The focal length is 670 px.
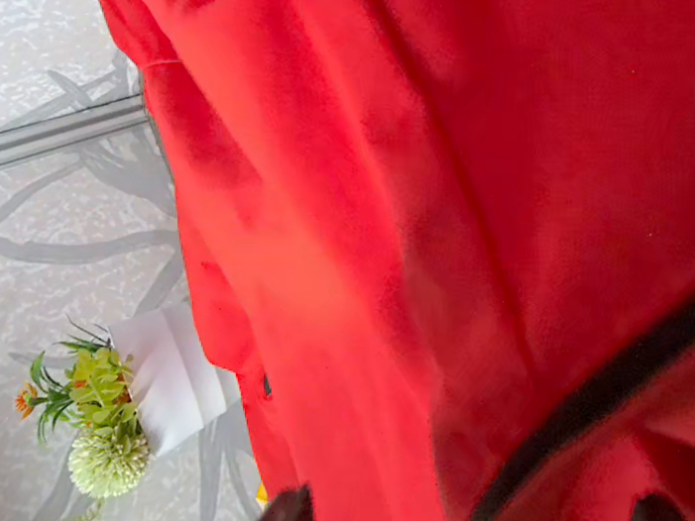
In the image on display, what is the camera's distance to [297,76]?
117mm

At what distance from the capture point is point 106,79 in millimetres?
901

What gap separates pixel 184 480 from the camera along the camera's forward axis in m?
0.86

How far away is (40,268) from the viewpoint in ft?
2.96

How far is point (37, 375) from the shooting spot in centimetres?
70.1

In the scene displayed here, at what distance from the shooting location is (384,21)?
10.4 cm

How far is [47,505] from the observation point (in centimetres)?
83.3

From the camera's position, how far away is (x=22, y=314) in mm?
886

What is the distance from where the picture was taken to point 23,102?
0.88 meters
